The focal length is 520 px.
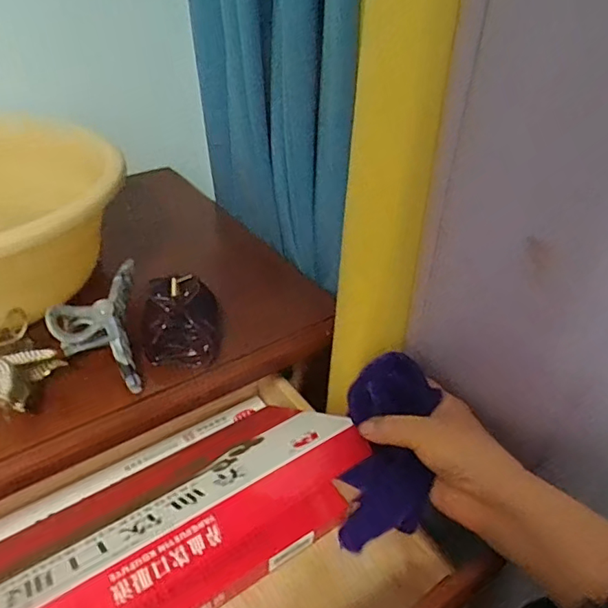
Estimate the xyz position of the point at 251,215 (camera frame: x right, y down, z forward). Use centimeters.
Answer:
(-6.2, -10.3, 61.0)

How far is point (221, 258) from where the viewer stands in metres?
0.614

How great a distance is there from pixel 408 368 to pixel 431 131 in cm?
18.3

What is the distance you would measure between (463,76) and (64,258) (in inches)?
15.48

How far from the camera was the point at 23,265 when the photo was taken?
0.485 m

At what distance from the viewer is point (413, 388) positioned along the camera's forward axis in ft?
1.332

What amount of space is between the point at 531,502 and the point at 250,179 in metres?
0.409

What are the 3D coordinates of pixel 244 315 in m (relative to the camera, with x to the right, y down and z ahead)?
(-0.064, 0.012, 0.559)

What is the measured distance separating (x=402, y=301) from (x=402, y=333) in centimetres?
2.9

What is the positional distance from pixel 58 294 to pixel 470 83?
41.6 centimetres

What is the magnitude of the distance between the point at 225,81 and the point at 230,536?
1.392 feet

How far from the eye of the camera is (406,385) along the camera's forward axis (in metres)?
0.406

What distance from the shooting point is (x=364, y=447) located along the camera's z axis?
40.0 centimetres

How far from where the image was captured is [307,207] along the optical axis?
0.506 meters

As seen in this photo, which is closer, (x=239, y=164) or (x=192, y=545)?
(x=192, y=545)

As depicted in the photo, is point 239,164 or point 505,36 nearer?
point 505,36

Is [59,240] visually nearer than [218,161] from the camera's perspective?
Yes

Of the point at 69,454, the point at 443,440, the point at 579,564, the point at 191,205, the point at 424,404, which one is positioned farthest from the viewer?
the point at 191,205

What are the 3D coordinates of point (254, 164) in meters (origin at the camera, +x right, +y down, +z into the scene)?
(-0.051, -0.145, 0.544)

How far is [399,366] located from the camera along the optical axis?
0.412 metres

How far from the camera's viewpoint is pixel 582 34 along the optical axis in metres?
0.307

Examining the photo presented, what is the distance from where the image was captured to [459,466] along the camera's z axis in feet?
1.149

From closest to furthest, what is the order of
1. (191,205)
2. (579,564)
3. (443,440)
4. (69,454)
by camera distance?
1. (579,564)
2. (443,440)
3. (69,454)
4. (191,205)
